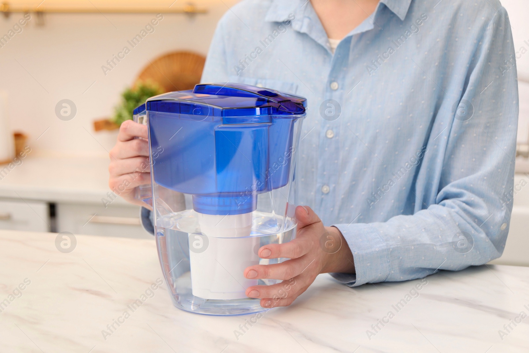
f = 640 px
Camera-to-blue lid at pixel (228, 102) range? [inches] Reply in plain English.
Its depth is about 26.0 inches.
Camera-to-white filter cartridge range? [inches] Reply in plain English.
Its depth is about 27.1 inches.
Camera-to-point (283, 225) range? [inches] Reply in plain English.
Its depth is about 29.0 inches.
Camera-to-water filter jug range? [inches] Reply in plain English.
Its depth is about 26.1 inches.
Camera-to-point (362, 179) range? [inches] Reply in plain English.
Its depth is about 40.9 inches.
Camera-to-shirt cuff at pixel (365, 255) range? [inches] Reply in plain English.
Its depth is about 31.6 inches.
Say the depth of point (197, 169). [inches] Reply in plain English.
Estimated at 26.2 inches.
